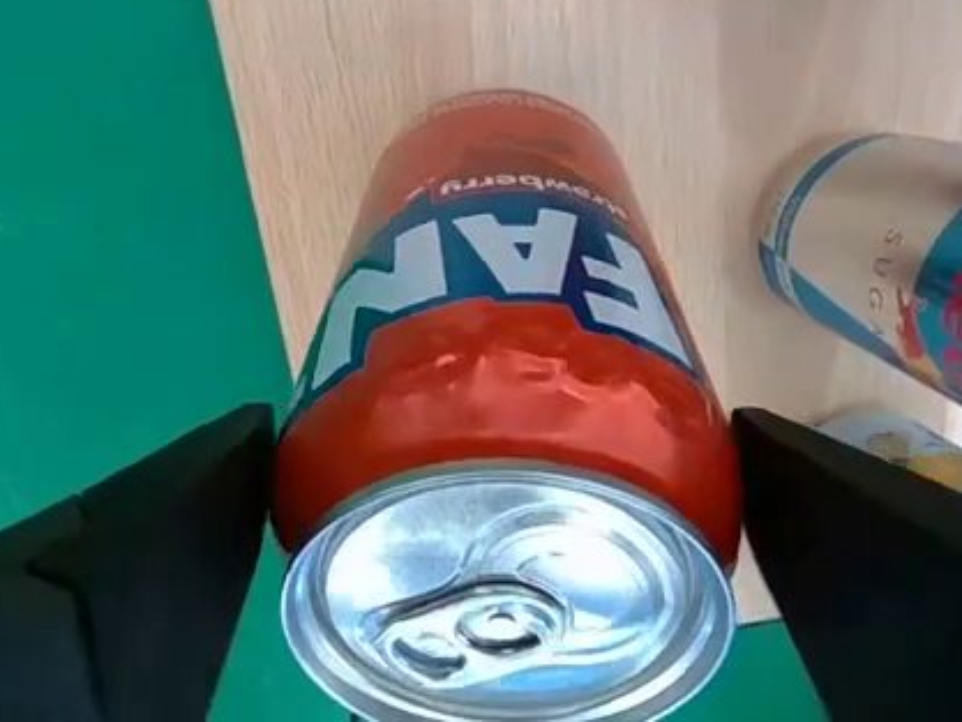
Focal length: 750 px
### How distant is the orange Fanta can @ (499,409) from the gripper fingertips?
~3.5 cm

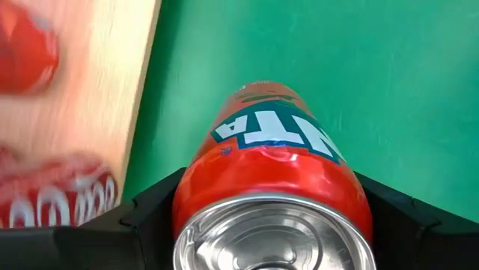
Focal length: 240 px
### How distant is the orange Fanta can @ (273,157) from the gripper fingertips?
~4.9 cm

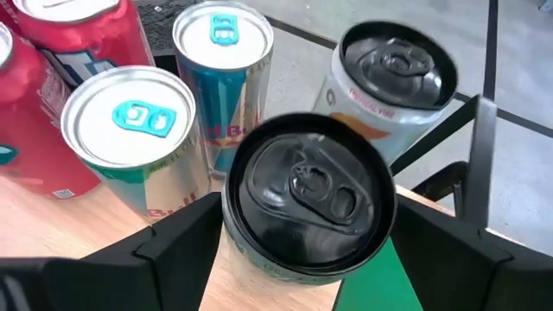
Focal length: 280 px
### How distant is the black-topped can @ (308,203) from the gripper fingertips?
~2.1 cm

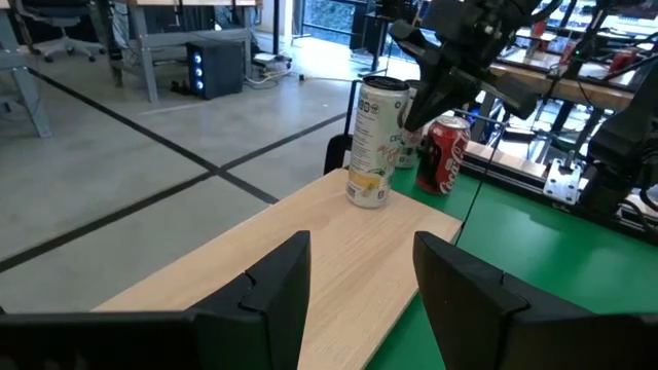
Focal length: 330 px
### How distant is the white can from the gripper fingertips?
~31.5 cm

